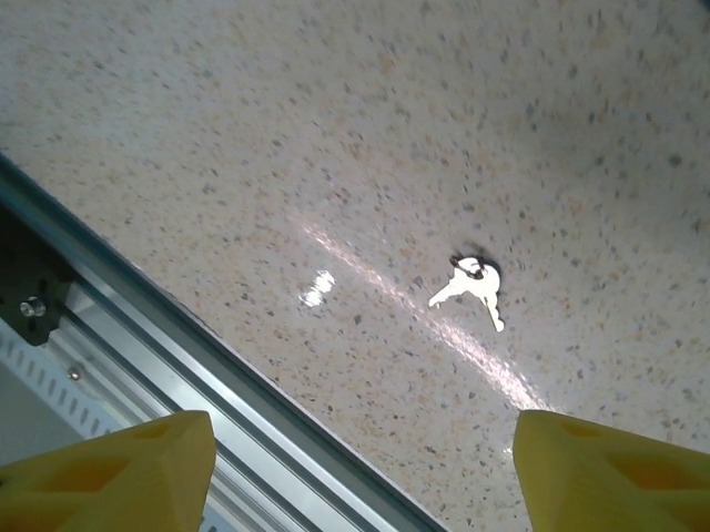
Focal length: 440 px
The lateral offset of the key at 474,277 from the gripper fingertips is 4.7 cm right.
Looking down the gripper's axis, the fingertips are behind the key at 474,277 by 9.3 cm.
